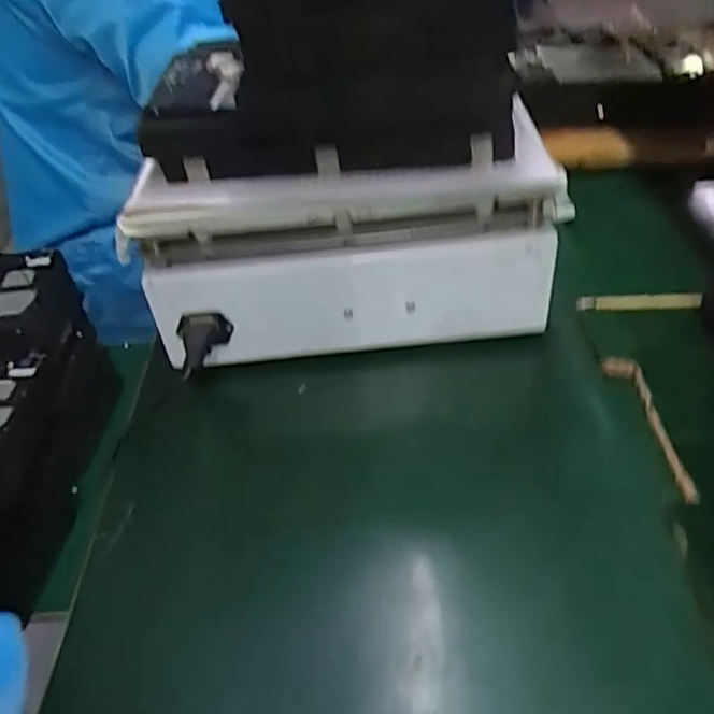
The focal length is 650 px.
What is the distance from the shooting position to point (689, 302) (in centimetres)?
53.9

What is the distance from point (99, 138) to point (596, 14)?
0.920 m

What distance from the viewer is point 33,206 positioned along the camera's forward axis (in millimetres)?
941

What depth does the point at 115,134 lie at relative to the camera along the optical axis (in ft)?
2.920

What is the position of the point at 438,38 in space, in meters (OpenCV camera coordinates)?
(0.046, -0.181, 0.367)

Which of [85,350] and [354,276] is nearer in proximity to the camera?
[354,276]

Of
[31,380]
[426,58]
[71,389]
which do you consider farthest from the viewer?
[71,389]

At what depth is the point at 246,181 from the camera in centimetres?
45.6

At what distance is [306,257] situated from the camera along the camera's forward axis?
464 millimetres

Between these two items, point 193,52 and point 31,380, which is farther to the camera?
point 31,380

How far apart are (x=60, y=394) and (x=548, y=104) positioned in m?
0.661

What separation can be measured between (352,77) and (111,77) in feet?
1.777

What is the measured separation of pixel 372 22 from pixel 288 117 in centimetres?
8.4

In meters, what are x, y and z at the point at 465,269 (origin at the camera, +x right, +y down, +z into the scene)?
(0.080, -0.065, 0.478)

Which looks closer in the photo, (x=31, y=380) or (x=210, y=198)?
(x=210, y=198)

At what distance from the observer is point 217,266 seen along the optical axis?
18.31 inches

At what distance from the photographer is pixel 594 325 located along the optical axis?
1.702 ft

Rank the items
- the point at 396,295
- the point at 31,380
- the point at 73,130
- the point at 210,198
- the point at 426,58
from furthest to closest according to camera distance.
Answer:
the point at 73,130
the point at 31,380
the point at 396,295
the point at 210,198
the point at 426,58

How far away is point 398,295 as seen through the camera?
490 millimetres

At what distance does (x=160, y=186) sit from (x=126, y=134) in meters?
0.502

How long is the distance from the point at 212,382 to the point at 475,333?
8.50 inches

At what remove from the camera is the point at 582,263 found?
2.289 feet

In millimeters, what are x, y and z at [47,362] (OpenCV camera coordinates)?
(-312, 6, 654)
